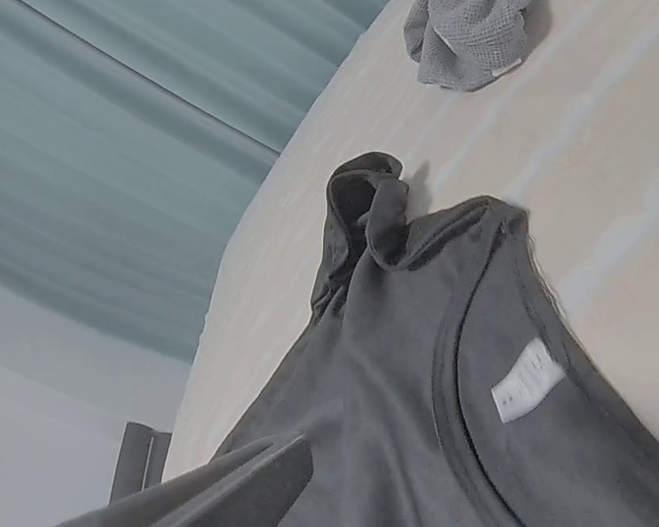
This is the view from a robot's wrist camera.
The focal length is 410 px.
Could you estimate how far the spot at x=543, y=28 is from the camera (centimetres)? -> Approximately 23.5 cm.
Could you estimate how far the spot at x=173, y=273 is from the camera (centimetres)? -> Approximately 216.1 cm.
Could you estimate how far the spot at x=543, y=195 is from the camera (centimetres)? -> Approximately 17.6 cm.
